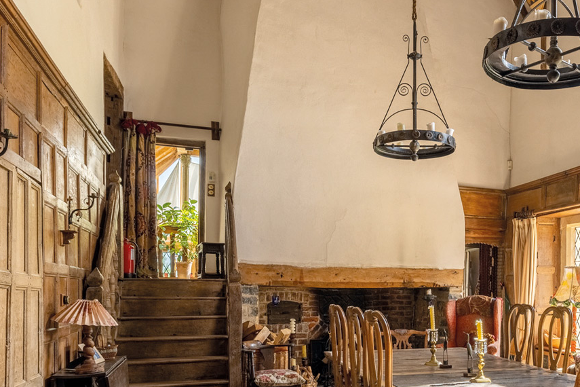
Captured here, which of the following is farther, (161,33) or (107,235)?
(161,33)

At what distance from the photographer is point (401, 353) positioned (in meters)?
4.27

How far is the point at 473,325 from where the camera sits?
5535mm

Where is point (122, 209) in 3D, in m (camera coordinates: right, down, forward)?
(-1.77, 0.22, 7.18)

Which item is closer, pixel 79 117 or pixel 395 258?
pixel 79 117

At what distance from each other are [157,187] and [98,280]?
3300 mm

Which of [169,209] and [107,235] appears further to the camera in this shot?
[169,209]

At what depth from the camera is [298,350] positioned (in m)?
6.24

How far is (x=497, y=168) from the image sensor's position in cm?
742

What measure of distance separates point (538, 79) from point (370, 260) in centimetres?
412

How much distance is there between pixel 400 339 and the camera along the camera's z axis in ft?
19.3

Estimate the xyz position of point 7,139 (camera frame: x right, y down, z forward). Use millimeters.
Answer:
(-1105, -193, 2807)

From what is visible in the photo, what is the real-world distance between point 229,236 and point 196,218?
2396 millimetres

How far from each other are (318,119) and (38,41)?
11.4 feet

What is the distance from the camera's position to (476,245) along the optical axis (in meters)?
7.60

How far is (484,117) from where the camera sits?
7481mm

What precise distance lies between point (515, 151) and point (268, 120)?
10.3ft

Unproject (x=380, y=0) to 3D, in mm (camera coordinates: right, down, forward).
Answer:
(1124, -2267, 7290)

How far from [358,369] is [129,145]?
5415 mm

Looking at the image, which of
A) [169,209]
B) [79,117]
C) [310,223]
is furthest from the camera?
[169,209]

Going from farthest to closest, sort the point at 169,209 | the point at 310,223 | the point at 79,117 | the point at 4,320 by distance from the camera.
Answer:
the point at 169,209
the point at 310,223
the point at 79,117
the point at 4,320

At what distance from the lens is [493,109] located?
7.51 metres

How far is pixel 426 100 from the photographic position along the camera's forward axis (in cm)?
736
